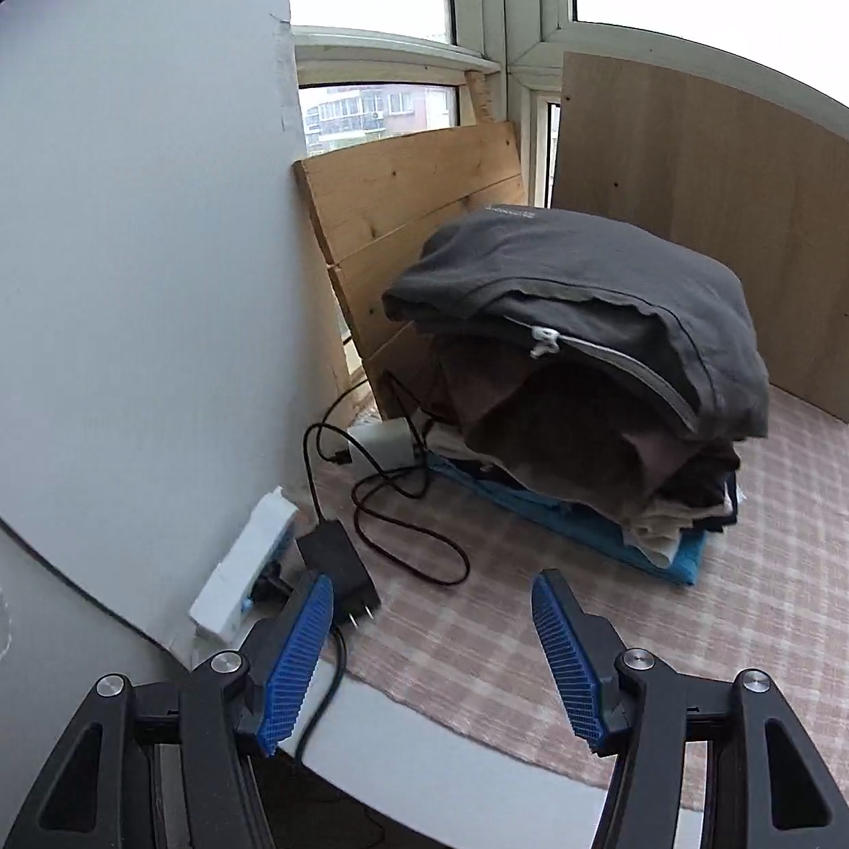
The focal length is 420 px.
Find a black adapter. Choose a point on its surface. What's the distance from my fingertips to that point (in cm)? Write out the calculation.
Where the fingertips would meet: pixel (435, 574), depth ≈ 13.1 cm
Black adapter: pixel (337, 564), depth ≈ 27.4 cm
Forward = object depth - fingertip depth = 27.4 - 13.1 = 14.3 cm
Right of the fingertips ≈ -6.6 cm
Down from the fingertips ≈ 3.2 cm
Straight-line distance = sqrt(forward^2 + right^2 + down^2) = sqrt(14.3^2 + (-6.6)^2 + 3.2^2) = 16.1 cm
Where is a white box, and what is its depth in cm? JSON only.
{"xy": [383, 440], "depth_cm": 34.5}
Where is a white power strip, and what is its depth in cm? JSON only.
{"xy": [247, 564], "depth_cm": 26.4}
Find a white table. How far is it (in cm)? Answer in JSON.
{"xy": [440, 762], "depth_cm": 22.1}
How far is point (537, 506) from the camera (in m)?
0.324
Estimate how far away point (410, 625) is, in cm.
28.7
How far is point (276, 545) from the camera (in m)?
0.283
